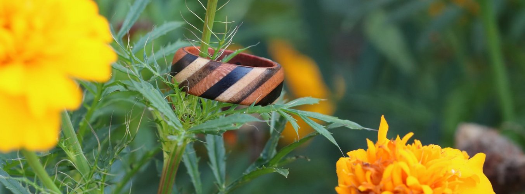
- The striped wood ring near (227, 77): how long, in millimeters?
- 22 mm
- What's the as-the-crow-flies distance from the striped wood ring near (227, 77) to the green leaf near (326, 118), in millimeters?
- 22 mm
